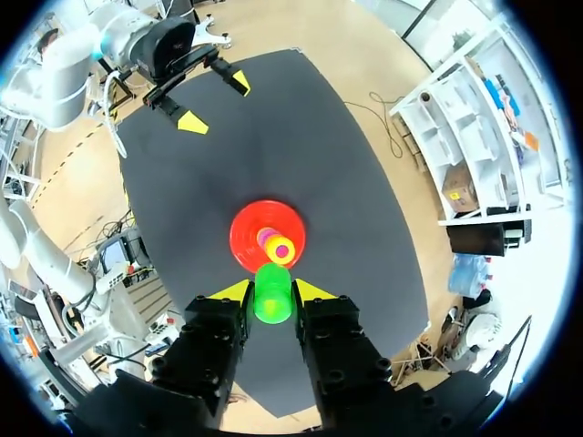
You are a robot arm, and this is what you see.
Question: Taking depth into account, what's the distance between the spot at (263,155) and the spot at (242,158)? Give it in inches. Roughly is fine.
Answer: ~2 inches

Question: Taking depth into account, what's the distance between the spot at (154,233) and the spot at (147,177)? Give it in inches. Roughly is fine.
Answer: ~6 inches

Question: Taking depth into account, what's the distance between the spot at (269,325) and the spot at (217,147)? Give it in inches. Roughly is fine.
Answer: ~18 inches

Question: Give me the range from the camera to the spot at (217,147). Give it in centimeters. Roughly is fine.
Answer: ~43 centimeters

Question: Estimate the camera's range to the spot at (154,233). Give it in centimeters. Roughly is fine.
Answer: ~40 centimeters

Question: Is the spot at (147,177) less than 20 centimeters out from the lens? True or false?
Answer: false

